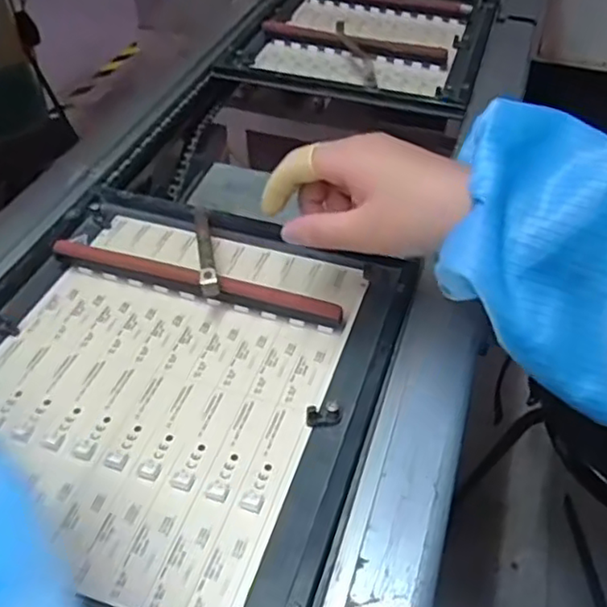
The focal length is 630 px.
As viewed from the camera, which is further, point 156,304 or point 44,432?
point 156,304

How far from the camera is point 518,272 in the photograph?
12.66 inches

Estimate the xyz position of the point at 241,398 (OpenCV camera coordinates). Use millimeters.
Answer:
(-37, 58, 388)

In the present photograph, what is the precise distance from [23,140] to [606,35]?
1.56 m

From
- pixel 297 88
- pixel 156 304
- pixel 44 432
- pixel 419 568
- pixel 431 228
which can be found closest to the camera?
pixel 419 568

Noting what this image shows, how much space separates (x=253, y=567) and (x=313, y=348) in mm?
144

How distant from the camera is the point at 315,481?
1.151ft

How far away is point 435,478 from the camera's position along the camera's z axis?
337 mm

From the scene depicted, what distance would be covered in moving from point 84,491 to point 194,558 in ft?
0.24

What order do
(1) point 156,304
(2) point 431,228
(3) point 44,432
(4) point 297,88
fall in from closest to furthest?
(2) point 431,228 → (3) point 44,432 → (1) point 156,304 → (4) point 297,88

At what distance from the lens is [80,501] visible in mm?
343

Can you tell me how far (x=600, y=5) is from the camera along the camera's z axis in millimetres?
1550

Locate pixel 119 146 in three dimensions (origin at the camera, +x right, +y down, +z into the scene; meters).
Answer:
(-0.163, -0.140, 0.570)

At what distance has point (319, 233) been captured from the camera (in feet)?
1.17

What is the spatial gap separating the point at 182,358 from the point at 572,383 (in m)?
0.23

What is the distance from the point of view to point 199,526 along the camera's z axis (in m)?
0.33

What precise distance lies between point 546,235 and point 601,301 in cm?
5.5

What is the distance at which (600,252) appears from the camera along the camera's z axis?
324 millimetres

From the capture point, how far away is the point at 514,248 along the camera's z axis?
0.32 meters

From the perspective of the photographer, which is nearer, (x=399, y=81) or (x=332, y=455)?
(x=332, y=455)

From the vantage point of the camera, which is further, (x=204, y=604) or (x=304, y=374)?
(x=304, y=374)

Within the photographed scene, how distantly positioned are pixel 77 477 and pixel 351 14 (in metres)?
0.64

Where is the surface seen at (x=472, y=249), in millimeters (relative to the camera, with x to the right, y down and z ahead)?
(81, -26, 297)
